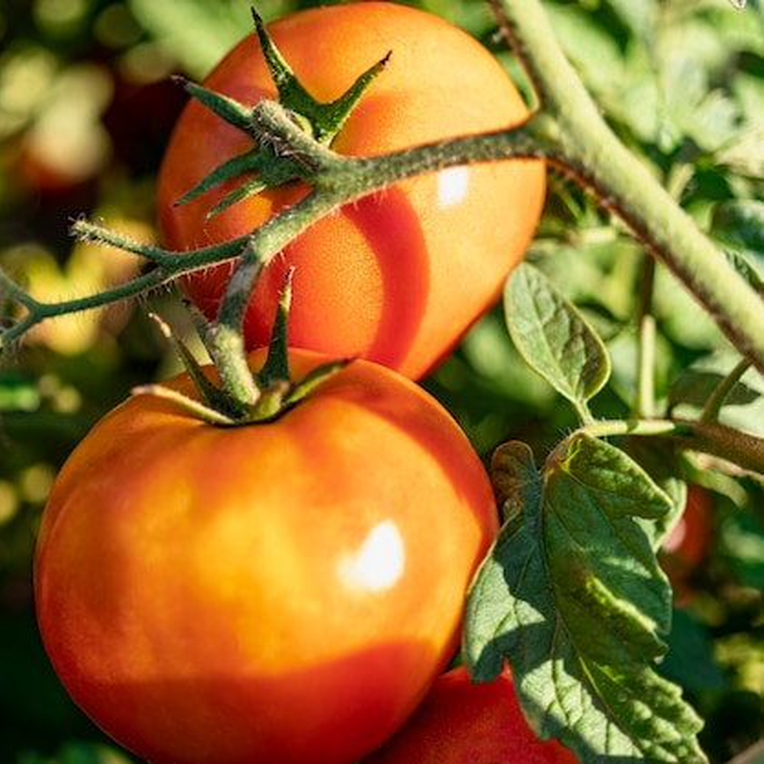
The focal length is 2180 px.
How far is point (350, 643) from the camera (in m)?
0.36
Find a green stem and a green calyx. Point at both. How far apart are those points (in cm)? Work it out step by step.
Green stem: pixel (645, 341), depth ~ 43.8 cm
Green calyx: pixel (266, 145), depth ~ 38.8 cm
Difference across the image ~ 8.5 cm
Depth difference = 43.8 - 38.8 = 5.0 cm
Total distance = sqrt(difference across the image**2 + depth difference**2) = sqrt(8.5**2 + 5.0**2) = 9.9 cm
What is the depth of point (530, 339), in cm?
39.9
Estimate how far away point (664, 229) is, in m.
0.36
